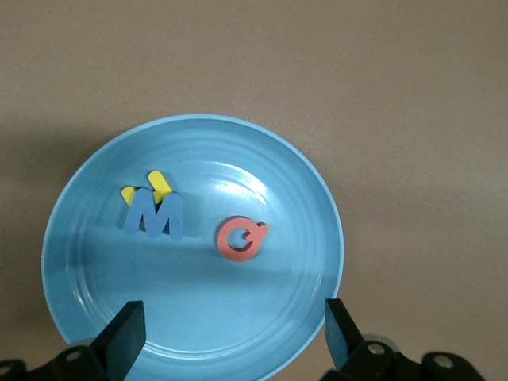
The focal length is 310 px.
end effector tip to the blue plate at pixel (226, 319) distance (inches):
3.0
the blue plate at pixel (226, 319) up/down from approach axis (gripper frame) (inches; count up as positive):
-1.7
